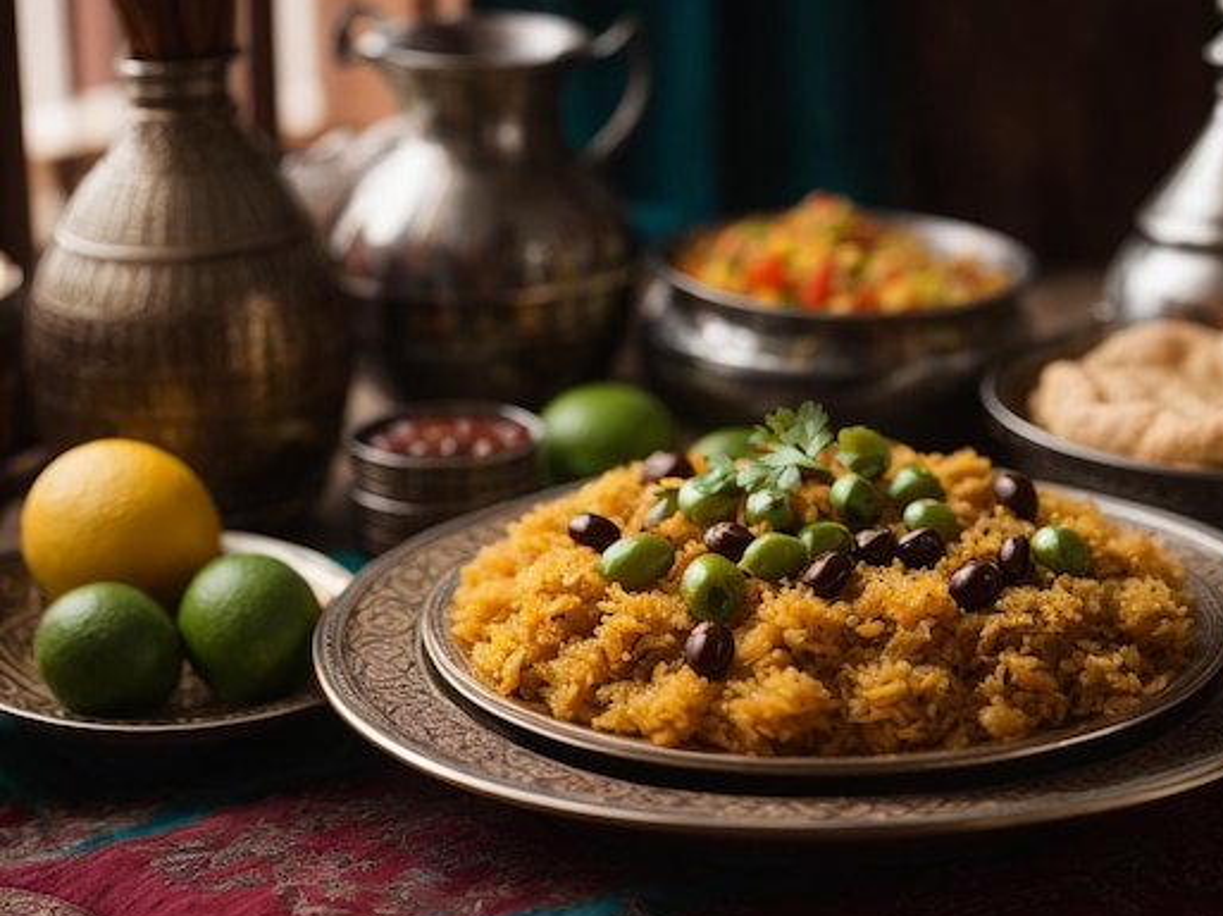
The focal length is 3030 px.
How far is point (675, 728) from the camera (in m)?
0.98
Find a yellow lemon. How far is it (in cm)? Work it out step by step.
Pixel: (118, 521)
Opposite edges: (20, 518), (220, 521)
Apparent span = √((220 − 20)² + (521 − 518)²) = 200 px
Physical span ≈ 7.6 cm
Distance from the camera = focal length × physical span ÷ apparent span = 3030 × 7.6 ÷ 200 = 115.1 cm
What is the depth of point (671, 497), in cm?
106.2
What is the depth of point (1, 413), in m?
1.30
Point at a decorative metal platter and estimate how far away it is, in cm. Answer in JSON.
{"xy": [823, 805], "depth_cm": 96.3}
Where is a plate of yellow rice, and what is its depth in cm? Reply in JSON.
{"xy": [821, 642], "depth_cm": 99.7}
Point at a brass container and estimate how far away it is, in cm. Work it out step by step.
Pixel: (194, 306)
Opposite edges: (132, 63), (251, 525)
Apparent span = √((251 − 132)² + (525 − 63)²) = 477 px
Physical span ≈ 19.7 cm
Distance from the camera = focal length × physical span ÷ apparent span = 3030 × 19.7 ÷ 477 = 125.1 cm
